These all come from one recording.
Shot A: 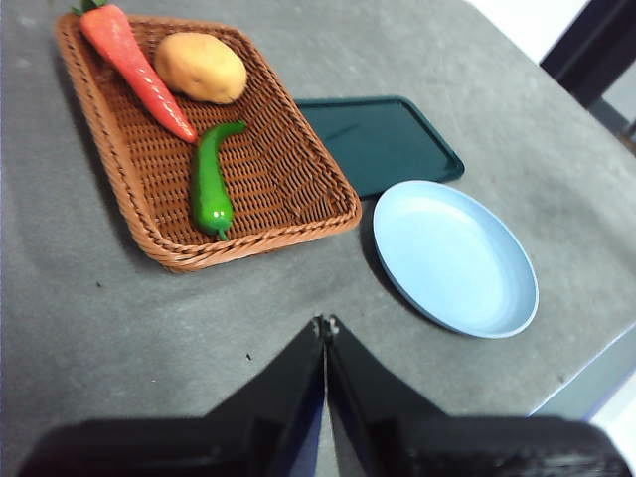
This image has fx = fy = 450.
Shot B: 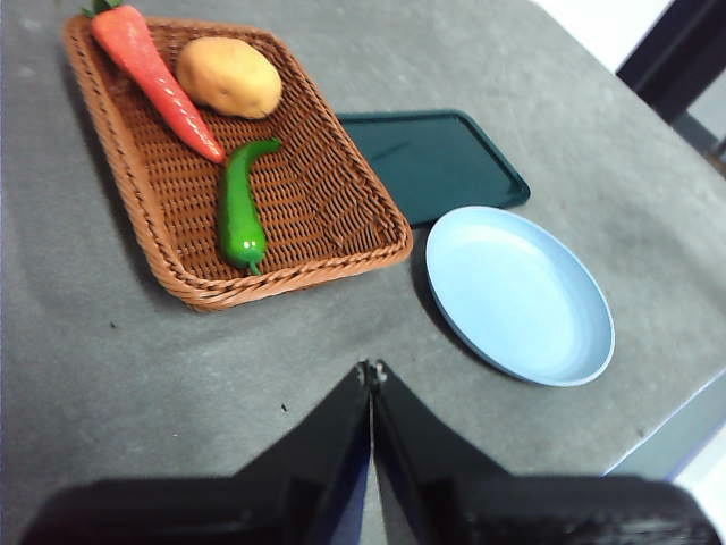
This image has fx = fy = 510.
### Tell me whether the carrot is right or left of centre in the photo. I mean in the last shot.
Left.

